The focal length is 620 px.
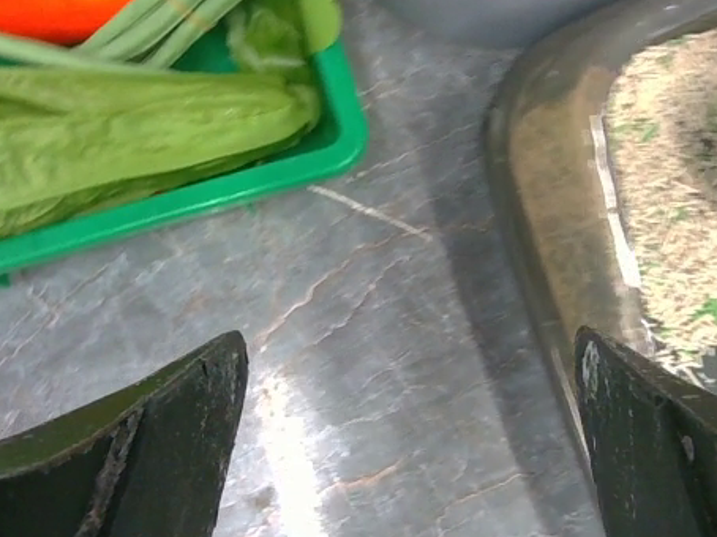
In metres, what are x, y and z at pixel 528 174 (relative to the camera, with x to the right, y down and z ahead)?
(0.069, -0.038, 0.248)

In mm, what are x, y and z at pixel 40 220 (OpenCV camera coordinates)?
(-135, -21, 277)

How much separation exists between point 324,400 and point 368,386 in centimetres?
2.3

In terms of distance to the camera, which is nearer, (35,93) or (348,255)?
(35,93)

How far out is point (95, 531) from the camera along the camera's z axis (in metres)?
0.083

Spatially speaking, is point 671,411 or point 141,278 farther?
point 141,278

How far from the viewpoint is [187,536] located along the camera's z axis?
0.377ft

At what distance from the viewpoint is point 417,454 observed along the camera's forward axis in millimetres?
312

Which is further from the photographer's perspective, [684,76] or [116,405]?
[684,76]

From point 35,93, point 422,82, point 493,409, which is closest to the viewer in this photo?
point 35,93

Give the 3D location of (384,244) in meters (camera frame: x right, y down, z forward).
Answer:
(0.014, -0.013, 0.325)

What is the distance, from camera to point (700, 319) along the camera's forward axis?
30.9cm

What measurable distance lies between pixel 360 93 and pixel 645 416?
268mm

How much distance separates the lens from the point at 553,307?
0.255 m

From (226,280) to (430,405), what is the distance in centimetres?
12.2

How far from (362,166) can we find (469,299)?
9.0 cm

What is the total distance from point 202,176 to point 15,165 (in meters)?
0.077

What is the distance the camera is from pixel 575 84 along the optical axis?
0.729 feet

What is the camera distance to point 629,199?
0.318 meters

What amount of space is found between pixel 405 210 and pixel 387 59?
85 mm

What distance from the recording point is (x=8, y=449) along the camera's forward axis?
0.281ft

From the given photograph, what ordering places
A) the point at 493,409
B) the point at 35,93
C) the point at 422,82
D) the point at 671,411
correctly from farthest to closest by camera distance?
the point at 422,82 > the point at 493,409 > the point at 35,93 > the point at 671,411

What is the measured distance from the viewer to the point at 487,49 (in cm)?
33.7
